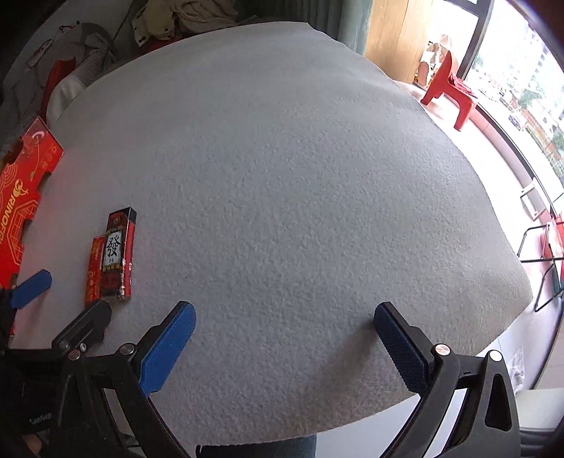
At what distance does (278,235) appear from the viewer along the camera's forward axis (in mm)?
137

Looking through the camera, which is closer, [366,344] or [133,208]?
[366,344]

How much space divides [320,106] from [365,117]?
49mm

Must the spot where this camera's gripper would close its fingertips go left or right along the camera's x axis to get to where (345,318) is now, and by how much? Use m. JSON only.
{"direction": "right", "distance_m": 0.034}

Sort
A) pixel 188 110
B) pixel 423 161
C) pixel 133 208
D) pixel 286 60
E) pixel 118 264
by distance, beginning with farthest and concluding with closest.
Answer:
pixel 286 60, pixel 188 110, pixel 423 161, pixel 133 208, pixel 118 264

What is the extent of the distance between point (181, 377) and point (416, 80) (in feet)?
7.60

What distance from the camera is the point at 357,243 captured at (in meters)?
0.14

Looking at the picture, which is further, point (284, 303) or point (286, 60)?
point (286, 60)

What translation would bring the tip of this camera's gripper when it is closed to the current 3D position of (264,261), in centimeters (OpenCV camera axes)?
(-1.3, -2.4, 0.1)

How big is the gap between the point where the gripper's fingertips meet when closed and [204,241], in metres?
0.06

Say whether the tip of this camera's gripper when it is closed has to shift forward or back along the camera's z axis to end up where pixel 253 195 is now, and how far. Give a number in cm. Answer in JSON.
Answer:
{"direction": "forward", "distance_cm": 2.0}

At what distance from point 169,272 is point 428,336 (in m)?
0.17

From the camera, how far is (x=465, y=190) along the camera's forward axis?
155mm

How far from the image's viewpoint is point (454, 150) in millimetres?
178

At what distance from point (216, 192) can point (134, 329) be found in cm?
11.3

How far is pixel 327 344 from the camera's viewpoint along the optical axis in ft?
0.36

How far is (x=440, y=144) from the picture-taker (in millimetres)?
180

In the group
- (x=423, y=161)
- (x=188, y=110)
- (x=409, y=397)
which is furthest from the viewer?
(x=188, y=110)

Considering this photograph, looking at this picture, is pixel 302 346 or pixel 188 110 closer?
pixel 302 346

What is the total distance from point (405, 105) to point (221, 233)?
0.27 m

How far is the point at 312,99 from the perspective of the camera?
200 millimetres

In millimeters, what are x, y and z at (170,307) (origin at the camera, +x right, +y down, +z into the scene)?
(-70, 41, 117)

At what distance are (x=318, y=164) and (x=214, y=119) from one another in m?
0.12

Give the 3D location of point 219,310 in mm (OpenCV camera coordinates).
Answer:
(-38, 41, 118)

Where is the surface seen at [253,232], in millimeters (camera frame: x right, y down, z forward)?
(-19, -5, 138)

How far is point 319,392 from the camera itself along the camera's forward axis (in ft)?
0.32

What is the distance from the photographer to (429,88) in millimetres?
1082
